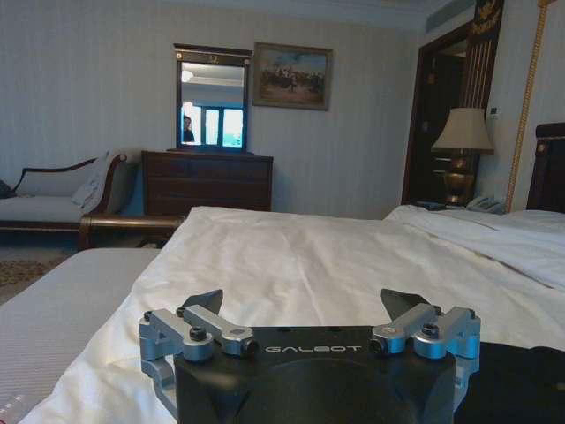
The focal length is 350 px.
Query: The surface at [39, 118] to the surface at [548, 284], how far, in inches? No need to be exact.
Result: ~157 in
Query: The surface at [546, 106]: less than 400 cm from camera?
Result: Yep
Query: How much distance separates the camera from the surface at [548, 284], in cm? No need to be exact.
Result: Close to 98 cm.
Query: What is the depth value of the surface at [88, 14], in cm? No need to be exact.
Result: Close to 316 cm.
